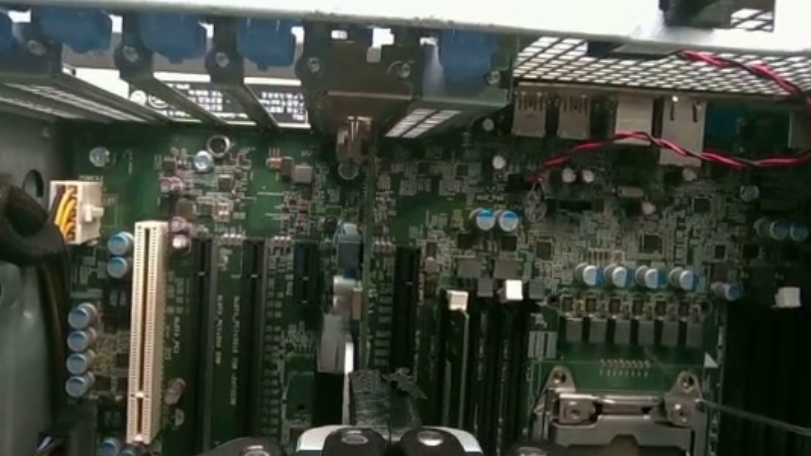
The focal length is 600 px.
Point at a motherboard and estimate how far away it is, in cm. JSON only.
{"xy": [522, 296], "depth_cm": 23.4}
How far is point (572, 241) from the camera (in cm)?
24.8
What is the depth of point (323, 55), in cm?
13.3
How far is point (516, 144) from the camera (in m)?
0.245
